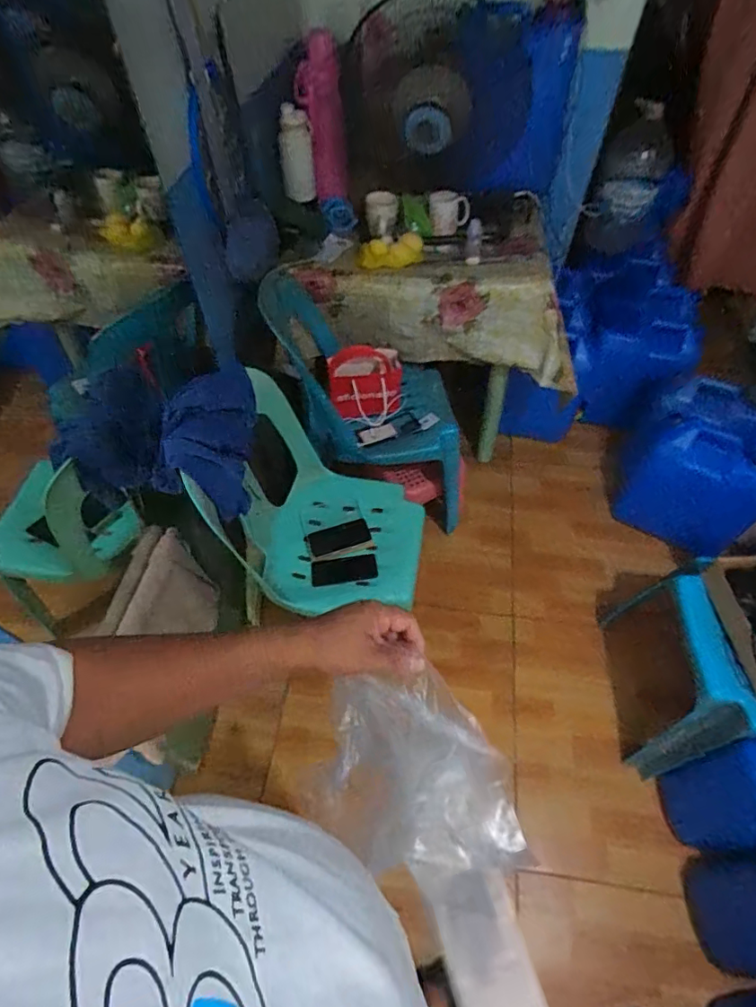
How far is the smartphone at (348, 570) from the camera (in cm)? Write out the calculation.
Opposite edges: (311, 575), (377, 566)
True size across the view ≈ 15.7 cm
Apparent size = √((377 − 311)² + (575 − 566)²) = 67 px
Focal length ≈ 510 px
Depth = focal length × true size / apparent size = 510 × 15.7 / 67 = 119.5 cm
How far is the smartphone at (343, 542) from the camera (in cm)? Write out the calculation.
Opposite edges: (308, 548), (370, 531)
True size across the view ≈ 15.4 cm
Apparent size = √((370 − 308)² + (548 − 531)²) = 64 px
Depth = focal length × true size / apparent size = 510 × 15.4 / 64 = 122.7 cm
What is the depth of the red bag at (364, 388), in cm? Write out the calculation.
Opposite edges: (367, 345), (367, 422)
True size across the view ≈ 20.1 cm
Apparent size = 422 − 345 = 77 px
Depth = focal length × true size / apparent size = 510 × 20.1 / 77 = 133.1 cm
